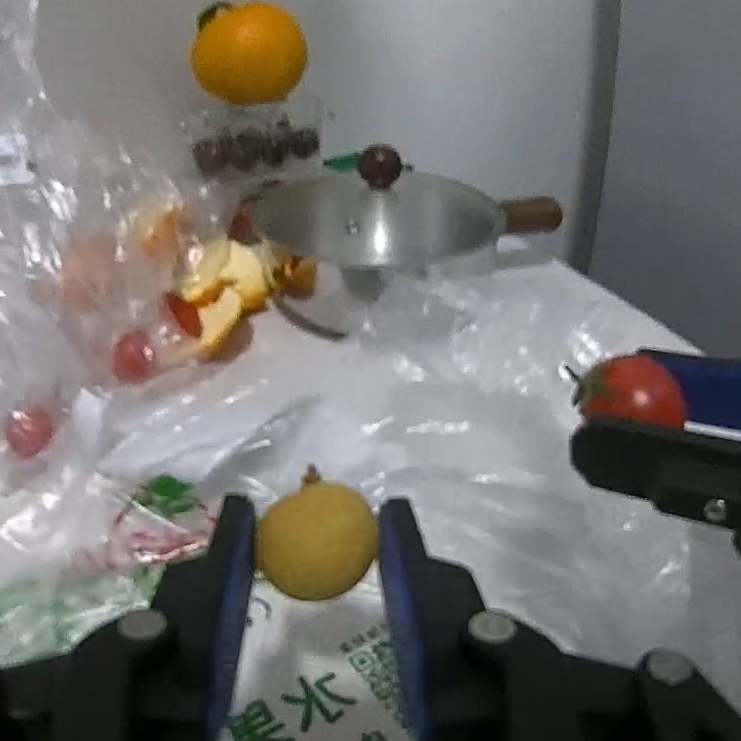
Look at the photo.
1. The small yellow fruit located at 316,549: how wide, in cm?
2.5 centimeters.
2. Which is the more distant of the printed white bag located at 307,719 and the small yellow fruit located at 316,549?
The printed white bag.
